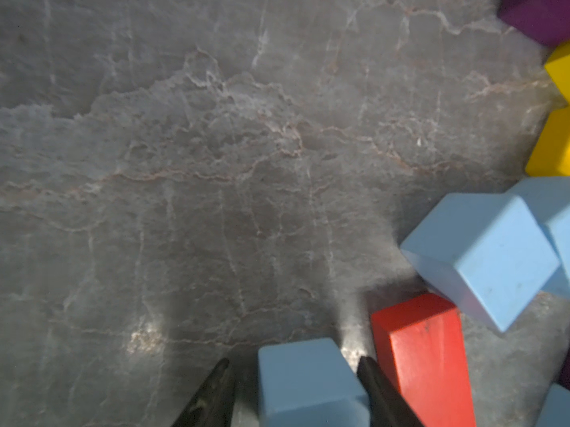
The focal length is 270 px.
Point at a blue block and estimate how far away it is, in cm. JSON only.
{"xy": [314, 400], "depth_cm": 7.2}
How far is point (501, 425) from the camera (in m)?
0.126
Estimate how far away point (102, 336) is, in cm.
8.8
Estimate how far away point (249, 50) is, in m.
0.090
